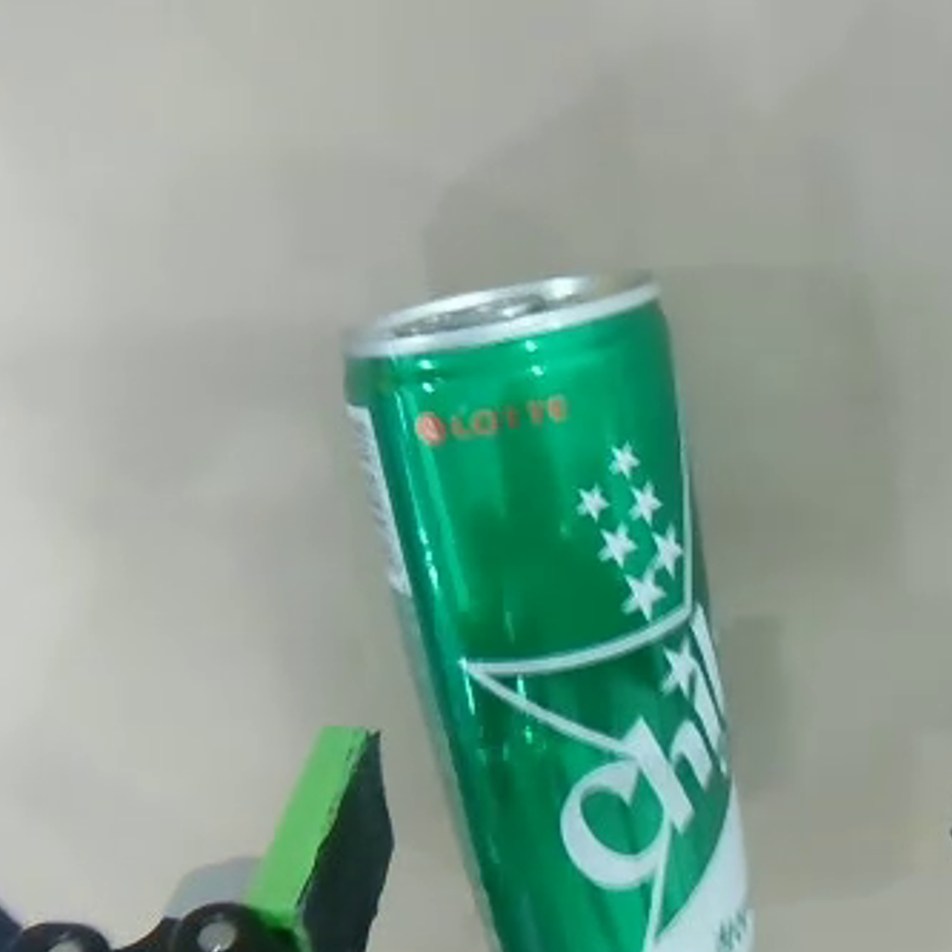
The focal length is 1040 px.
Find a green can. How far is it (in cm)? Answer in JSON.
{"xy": [547, 627], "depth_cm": 15.0}
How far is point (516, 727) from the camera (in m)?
0.154
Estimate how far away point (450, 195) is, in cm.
17.7
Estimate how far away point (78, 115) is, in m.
0.175
